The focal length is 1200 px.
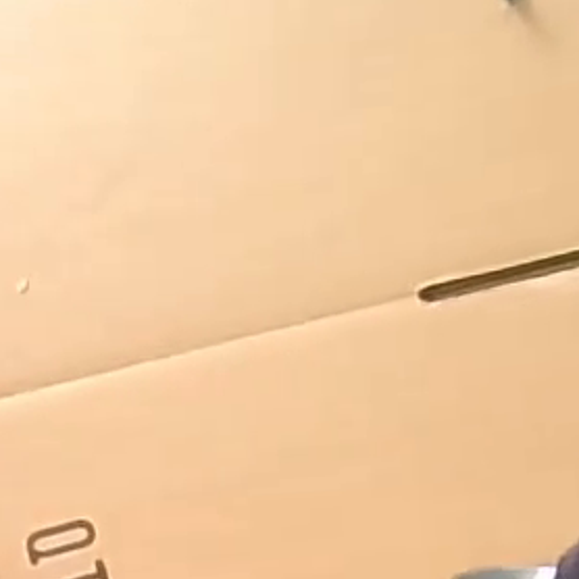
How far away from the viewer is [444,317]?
0.41 meters

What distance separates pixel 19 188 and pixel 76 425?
0.10 m

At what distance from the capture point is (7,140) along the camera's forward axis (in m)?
0.45

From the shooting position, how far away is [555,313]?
41.9 cm

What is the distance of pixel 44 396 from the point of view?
38.1 cm

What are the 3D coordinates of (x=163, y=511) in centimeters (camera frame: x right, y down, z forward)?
(-3.8, 6.7, 35.8)

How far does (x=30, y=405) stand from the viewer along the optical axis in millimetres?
379

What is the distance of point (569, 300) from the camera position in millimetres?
424

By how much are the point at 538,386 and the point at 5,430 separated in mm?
174

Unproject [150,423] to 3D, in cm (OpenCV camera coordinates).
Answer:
(-4.3, 4.2, 37.6)

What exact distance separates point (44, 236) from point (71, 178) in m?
0.03

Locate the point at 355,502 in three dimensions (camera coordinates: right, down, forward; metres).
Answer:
(0.020, 0.065, 0.362)

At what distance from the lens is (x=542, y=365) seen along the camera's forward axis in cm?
40.5

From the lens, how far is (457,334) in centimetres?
40.7

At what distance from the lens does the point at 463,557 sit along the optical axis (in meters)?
0.35
